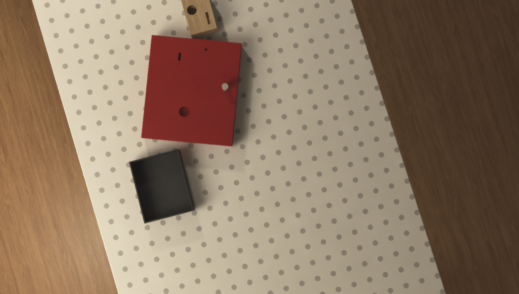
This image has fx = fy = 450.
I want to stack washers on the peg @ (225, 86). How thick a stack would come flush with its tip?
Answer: ~0.6 inches.
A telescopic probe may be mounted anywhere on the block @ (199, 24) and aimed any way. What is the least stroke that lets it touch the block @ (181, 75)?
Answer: ~0.2 inches.
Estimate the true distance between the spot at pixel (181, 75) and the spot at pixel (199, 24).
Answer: ~4.3 inches.
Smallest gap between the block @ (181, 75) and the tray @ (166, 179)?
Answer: ~0.6 inches.
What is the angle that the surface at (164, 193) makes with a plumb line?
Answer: ~90 deg.
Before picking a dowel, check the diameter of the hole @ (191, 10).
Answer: ~0.8 inches.
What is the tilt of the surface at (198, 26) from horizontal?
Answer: ~0 deg.
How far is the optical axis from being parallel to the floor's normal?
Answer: ~2 deg.
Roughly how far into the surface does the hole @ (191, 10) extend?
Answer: ~0.7 inches.
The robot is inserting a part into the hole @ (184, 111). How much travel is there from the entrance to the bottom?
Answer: ~0.3 inches.
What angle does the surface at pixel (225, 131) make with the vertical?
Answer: ~90 deg.
